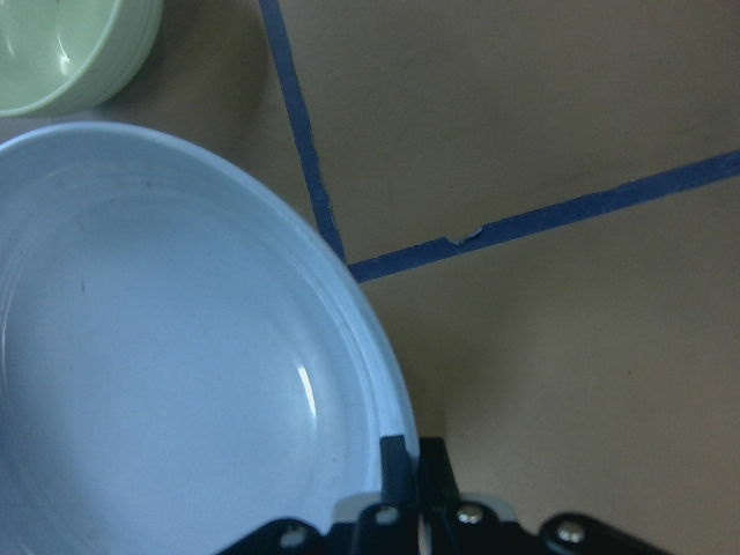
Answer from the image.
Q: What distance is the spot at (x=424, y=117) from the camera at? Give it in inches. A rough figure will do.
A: 10 inches.
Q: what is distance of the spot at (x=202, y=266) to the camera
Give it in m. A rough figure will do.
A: 0.16 meters.
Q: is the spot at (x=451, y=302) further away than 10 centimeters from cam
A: Yes.
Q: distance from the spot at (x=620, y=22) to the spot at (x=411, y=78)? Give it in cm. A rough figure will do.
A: 9 centimeters.
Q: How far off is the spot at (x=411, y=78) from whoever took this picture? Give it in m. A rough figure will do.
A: 0.25 meters.
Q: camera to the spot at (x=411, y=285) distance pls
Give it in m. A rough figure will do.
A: 0.25 meters.
